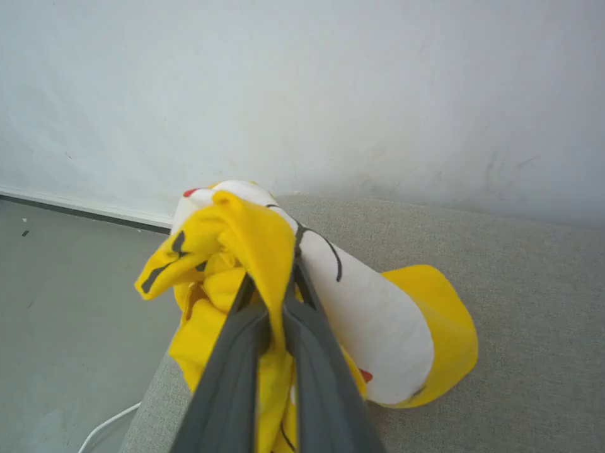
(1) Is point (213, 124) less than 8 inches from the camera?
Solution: no
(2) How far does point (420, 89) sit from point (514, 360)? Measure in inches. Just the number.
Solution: 11.2
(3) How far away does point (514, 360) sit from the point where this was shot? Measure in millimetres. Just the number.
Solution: 260
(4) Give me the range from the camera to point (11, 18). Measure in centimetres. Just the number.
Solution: 46.1
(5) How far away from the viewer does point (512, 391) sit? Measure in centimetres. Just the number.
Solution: 24.5
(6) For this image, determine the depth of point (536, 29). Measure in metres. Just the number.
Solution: 0.275
